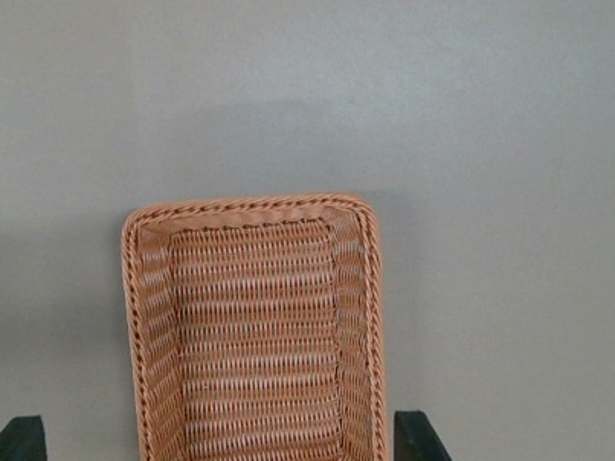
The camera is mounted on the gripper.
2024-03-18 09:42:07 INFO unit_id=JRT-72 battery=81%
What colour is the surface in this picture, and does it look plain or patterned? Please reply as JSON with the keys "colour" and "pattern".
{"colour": "grey", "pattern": "plain"}
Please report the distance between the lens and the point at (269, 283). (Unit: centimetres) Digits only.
62.5
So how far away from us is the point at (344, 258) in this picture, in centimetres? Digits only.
60.5
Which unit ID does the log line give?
The log line gives the unit ID as JRT-72.
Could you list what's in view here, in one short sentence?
An orange-brown woven basket on a grey surface, with two dark gripper tips at the bottom edge.
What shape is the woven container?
Rectangular with rounded corners
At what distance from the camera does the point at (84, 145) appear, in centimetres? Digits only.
59.1
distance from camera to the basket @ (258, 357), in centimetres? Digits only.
63.7
